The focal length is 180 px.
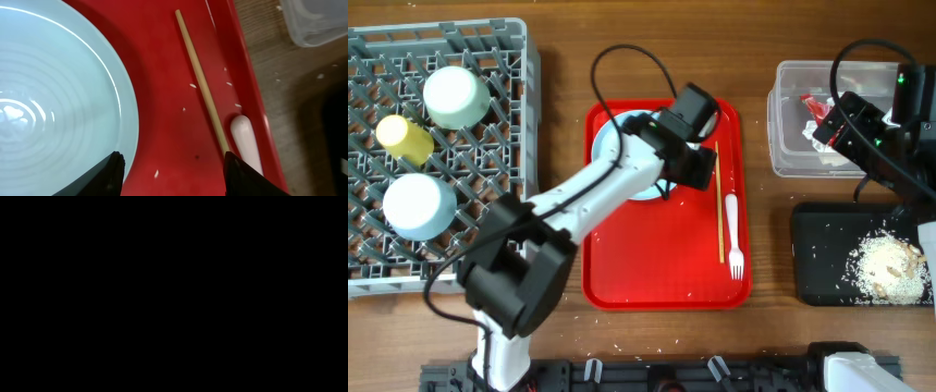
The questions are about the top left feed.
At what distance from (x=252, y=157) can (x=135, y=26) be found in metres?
0.166

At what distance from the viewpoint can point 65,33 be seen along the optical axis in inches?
4.84

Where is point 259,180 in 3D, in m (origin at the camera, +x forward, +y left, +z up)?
(0.063, -0.031, -0.029)

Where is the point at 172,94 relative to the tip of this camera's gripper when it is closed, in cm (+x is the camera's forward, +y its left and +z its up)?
(6.0, 0.0, 3.7)

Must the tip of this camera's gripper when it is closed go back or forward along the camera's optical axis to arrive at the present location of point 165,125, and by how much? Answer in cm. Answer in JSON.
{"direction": "forward", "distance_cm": 6.3}

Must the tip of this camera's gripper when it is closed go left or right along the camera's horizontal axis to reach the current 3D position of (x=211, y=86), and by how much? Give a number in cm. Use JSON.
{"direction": "right", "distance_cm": 3.5}

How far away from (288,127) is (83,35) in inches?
8.58

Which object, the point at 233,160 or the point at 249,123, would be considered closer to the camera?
the point at 233,160

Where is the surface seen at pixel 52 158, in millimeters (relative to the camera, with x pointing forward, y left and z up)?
(139, 97, -47)

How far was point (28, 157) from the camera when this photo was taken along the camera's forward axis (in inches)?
5.32

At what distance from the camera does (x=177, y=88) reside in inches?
6.14

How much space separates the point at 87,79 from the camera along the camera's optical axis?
136 millimetres

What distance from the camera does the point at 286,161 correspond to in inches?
7.91

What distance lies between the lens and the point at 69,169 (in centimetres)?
14.3

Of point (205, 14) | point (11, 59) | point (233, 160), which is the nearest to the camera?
point (233, 160)

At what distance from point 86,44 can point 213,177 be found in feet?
0.543

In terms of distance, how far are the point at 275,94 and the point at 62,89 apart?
0.199m

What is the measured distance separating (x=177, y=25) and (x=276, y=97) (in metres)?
0.127

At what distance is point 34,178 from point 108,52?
11.6 centimetres

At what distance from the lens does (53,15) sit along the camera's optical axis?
11.7 centimetres

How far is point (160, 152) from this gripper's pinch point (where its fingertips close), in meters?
0.068

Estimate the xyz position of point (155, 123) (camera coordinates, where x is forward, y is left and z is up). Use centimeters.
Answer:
(15.6, 1.6, -2.2)

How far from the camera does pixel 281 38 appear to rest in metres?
0.177

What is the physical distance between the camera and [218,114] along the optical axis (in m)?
0.169

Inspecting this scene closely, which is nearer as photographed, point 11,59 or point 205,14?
point 11,59

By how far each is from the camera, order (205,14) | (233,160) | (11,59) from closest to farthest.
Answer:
(233,160), (11,59), (205,14)
